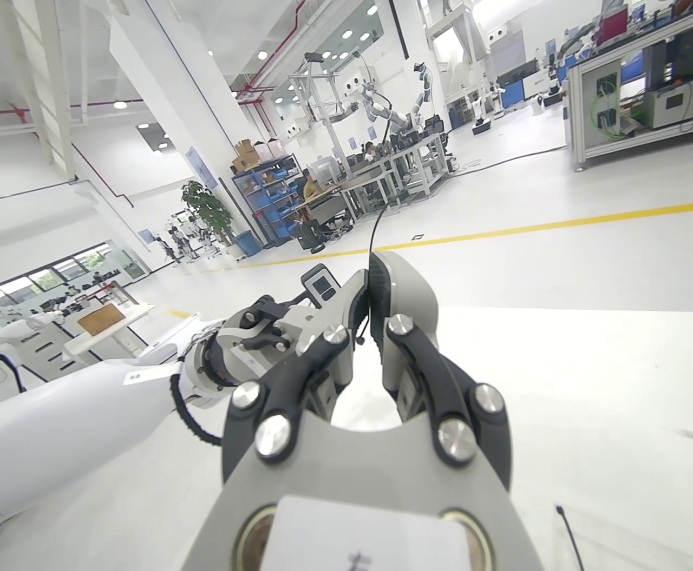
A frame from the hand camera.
- the surface at (552,137) depth estimate: 3.64 metres.
- measured depth of the surface at (602,333): 0.36 metres.
- the surface at (349,33) depth estimate: 5.30 metres.
- the surface at (125,240) observed depth: 5.70 metres.
- camera-to-surface at (584,199) distance: 1.95 metres.
- camera-to-surface at (651,129) distance: 2.08 metres.
- estimated depth of the surface at (323,316): 0.10 metres.
